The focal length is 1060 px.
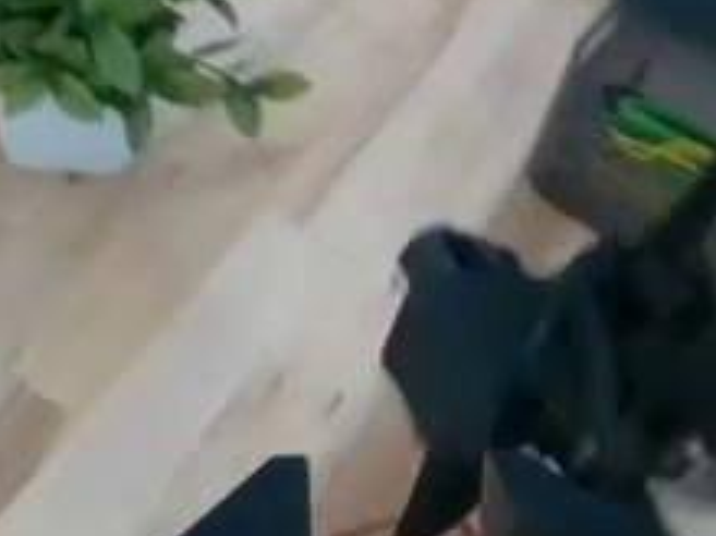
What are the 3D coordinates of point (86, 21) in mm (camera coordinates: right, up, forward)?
(-99, 90, 387)

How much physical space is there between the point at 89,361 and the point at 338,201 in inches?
6.17

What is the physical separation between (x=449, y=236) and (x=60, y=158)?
0.198 metres

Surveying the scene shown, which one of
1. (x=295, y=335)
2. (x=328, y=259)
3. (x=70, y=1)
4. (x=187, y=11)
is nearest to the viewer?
(x=70, y=1)

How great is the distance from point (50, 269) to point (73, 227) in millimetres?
26

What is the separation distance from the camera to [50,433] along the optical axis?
41.4 cm

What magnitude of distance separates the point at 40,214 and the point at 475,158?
23.4cm

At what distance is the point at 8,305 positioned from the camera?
17.50 inches

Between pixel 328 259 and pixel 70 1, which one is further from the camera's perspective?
pixel 328 259

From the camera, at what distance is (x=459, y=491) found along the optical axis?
38.1 cm

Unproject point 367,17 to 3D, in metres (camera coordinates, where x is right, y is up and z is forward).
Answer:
(0.005, 0.146, 0.631)

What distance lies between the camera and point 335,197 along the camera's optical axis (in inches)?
21.02

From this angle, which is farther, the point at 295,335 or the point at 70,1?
the point at 295,335

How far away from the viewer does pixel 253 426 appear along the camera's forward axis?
0.441 metres

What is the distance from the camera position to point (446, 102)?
601 millimetres

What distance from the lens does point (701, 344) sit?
23.8 centimetres

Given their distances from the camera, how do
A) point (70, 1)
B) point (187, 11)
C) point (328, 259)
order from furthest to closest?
point (187, 11)
point (328, 259)
point (70, 1)

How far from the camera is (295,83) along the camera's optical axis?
0.451m

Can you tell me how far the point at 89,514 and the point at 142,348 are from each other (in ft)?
0.263

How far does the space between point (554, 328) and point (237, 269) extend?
211 mm

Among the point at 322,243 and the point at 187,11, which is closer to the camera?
the point at 322,243

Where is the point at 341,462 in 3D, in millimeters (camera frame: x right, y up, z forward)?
(-7, -82, 442)

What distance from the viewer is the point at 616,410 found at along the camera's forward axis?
306mm
